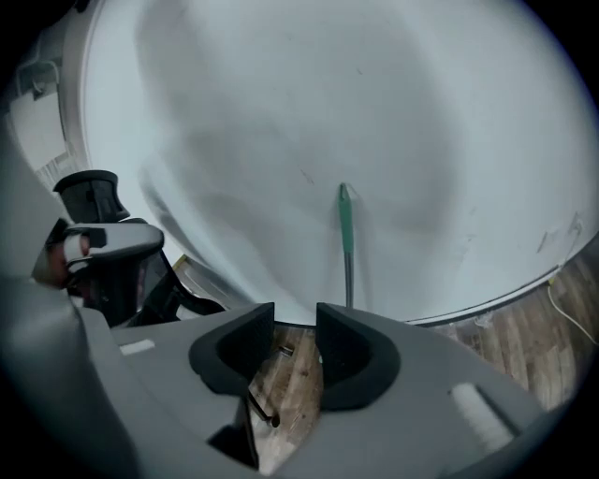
<question>Do you think point (189, 174) or point (198, 214) is closer to the camera?</question>
<answer>point (189, 174)</answer>
<question>Compare the depth of point (319, 297) and point (380, 206); which is closer to the camera?</question>
<answer>point (380, 206)</answer>
<question>please estimate depth for point (390, 263)
Measure in centimeters.</question>
<answer>26.9</answer>
<question>Between point (241, 222) and point (182, 224), which is further from where the shot was taken?</question>
<answer>point (182, 224)</answer>
<question>Find the distance between point (189, 174) and point (182, 224). Measure in centimeters.</question>
<answer>23.8</answer>
